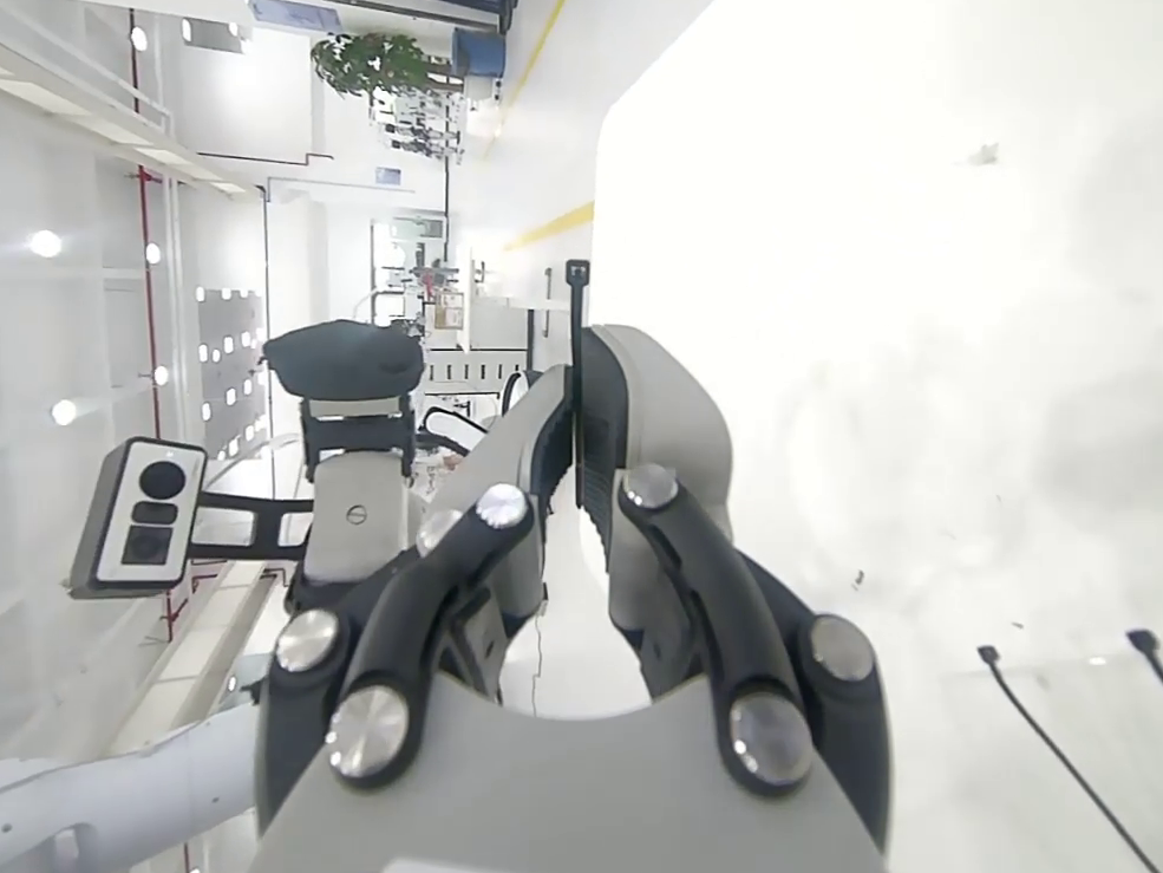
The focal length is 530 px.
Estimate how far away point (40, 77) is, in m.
4.317
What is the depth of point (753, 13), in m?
0.367
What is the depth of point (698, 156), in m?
0.436
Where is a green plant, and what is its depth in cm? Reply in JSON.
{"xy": [358, 64], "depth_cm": 484.8}
